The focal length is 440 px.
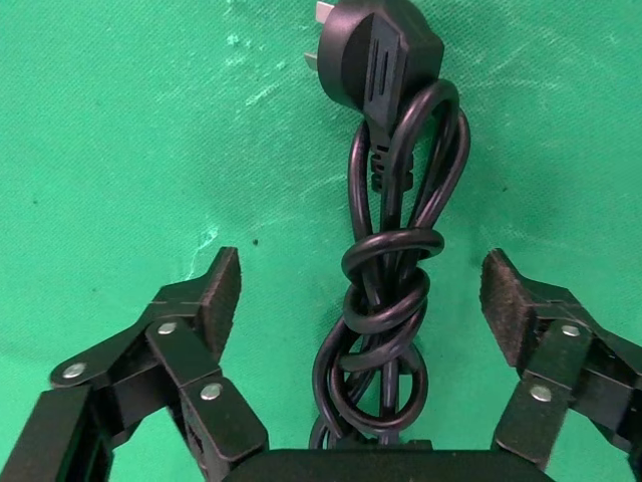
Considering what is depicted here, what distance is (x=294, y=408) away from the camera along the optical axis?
22.8 cm

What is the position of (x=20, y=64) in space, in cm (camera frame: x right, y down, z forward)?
(-12.5, -7.3, 18.5)

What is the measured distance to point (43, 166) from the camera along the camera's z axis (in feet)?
0.658

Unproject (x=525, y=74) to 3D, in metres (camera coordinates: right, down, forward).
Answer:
(0.075, -0.061, 0.157)

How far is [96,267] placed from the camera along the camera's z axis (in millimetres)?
216

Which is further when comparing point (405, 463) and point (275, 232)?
point (275, 232)

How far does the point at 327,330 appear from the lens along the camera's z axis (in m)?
0.208

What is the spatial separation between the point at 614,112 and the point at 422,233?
0.087 metres

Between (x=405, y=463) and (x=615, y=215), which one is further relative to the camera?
(x=615, y=215)

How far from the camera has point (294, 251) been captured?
0.195 metres

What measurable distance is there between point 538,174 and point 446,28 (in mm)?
65

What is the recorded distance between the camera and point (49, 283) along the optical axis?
224 mm

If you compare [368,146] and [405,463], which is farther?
[368,146]

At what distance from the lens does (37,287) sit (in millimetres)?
226

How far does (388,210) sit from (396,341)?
0.162 ft

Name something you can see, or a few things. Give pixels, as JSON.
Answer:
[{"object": "power cord", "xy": [388, 270]}]

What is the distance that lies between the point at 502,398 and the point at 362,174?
134 millimetres

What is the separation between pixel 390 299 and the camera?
6.16 inches
